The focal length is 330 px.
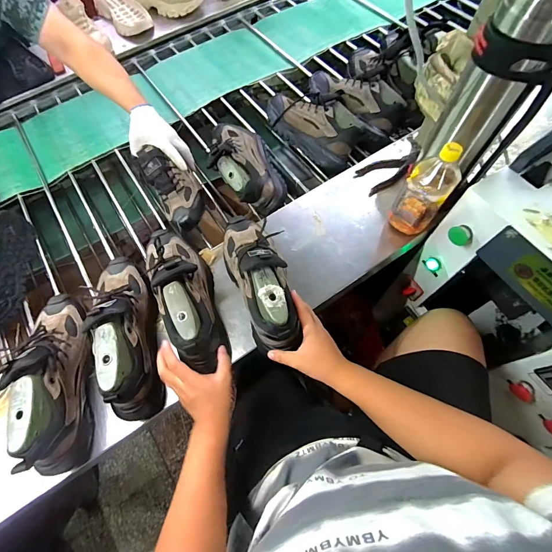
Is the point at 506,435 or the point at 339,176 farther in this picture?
the point at 339,176

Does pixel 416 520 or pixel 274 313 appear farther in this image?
pixel 274 313

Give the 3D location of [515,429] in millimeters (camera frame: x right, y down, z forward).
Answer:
(571, 368, 840)

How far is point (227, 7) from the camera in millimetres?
1280

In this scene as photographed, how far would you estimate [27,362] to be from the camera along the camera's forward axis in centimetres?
45.7

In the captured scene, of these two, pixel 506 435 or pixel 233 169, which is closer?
pixel 506 435

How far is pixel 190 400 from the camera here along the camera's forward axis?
19.36 inches

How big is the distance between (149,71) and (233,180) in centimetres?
72.9

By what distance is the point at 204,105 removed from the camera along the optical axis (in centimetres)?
99.5

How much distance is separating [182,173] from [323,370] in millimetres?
558

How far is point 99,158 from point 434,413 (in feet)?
3.361

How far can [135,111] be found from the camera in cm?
77.7

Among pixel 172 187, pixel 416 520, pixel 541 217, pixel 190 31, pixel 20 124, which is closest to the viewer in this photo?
pixel 416 520

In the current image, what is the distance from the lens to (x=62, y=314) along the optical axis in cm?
57.7

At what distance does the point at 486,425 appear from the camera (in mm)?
426

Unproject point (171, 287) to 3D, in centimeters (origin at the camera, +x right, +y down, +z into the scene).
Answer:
(-17.4, 1.8, 52.3)

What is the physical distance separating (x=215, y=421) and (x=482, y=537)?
1.104ft

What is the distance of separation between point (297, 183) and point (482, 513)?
2.381 feet

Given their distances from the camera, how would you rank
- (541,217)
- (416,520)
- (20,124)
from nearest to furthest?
1. (416,520)
2. (541,217)
3. (20,124)

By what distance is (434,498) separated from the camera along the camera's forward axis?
1.025ft

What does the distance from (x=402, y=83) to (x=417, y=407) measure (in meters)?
0.832

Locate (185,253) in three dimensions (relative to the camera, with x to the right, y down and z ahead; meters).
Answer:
(-0.183, -0.046, 0.641)

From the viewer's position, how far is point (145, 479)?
1.210 m
